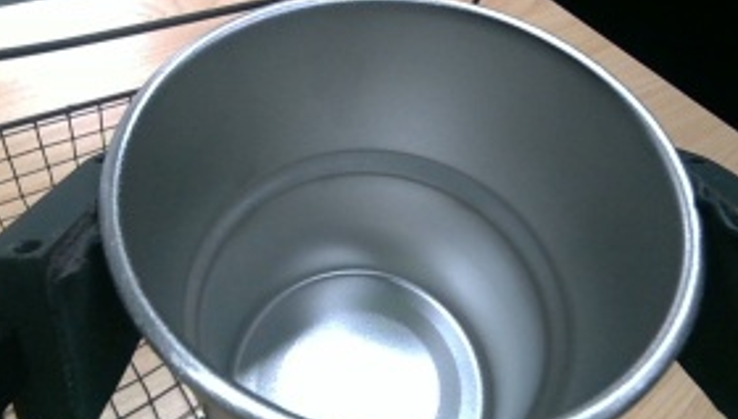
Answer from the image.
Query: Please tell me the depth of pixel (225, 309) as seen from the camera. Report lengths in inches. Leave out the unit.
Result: 4
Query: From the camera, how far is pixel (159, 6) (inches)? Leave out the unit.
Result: 16
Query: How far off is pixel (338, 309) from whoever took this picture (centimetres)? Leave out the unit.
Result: 13
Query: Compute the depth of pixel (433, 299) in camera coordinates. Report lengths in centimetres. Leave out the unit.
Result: 13
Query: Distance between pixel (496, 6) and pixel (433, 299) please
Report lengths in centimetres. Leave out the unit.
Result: 45
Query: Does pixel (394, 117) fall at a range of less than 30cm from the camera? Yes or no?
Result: yes
